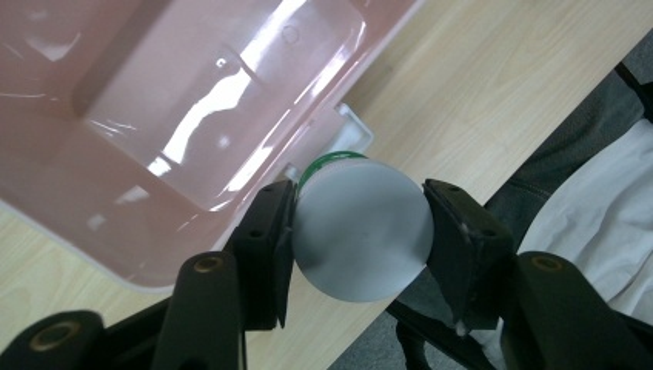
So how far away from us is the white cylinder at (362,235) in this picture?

approx. 9.2 cm

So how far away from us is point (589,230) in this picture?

approx. 36.2 cm

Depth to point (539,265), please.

approx. 6.7 cm

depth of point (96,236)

approx. 16.6 cm

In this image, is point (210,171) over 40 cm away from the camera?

no

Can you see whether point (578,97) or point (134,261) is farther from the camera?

point (578,97)

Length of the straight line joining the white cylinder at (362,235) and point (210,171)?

approx. 21.0 cm

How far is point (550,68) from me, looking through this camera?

approx. 29.5 cm

